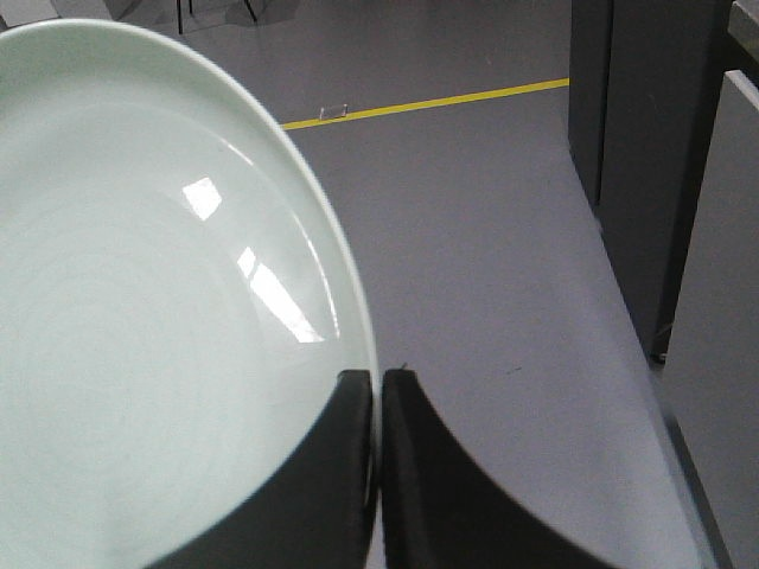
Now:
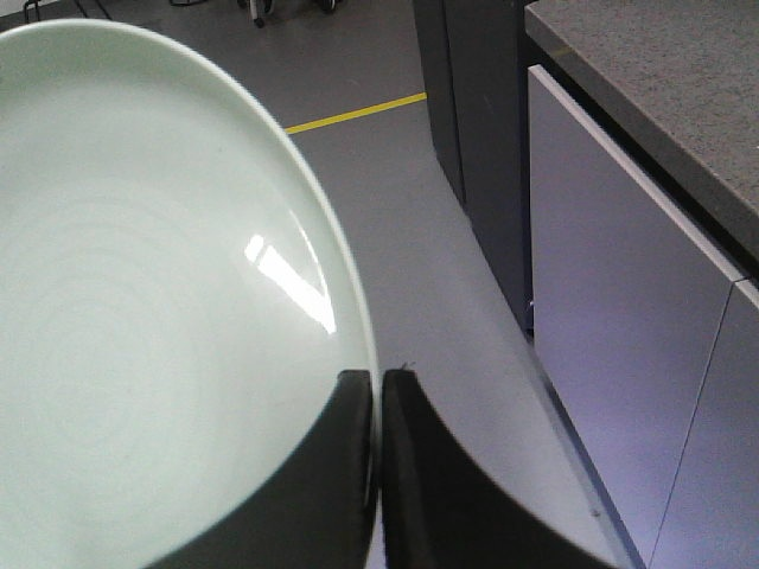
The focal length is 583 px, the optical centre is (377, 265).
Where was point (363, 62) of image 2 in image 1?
[500, 40]
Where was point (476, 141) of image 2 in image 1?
[626, 142]
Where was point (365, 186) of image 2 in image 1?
[487, 173]
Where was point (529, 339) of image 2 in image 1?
[654, 366]
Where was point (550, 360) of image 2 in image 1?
[680, 397]
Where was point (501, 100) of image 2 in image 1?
[672, 101]
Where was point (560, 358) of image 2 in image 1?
[695, 398]
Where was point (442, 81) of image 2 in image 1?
[595, 70]
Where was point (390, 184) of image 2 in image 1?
[514, 174]
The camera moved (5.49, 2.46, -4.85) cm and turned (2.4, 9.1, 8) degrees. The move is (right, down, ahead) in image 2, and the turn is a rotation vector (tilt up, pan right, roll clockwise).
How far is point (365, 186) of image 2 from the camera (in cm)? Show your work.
In image 1: (487, 173)
Lens distortion: small
Corrected for the turn = (487, 173) rotated by (-2.4, -9.1, -8) degrees = (381, 191)
Shift in x = 381 − 365 = 16 px
Pixels from centre = 381 − 377 = 4 px
Depth = (focal length × move right − pixels from centre × move ahead) / shift = (583 × 5.49 − 4 × (-4.85)) / 16 = (3200.67 − (-19.4)) / 16 = 3220.07 / 16 = 201.3 cm
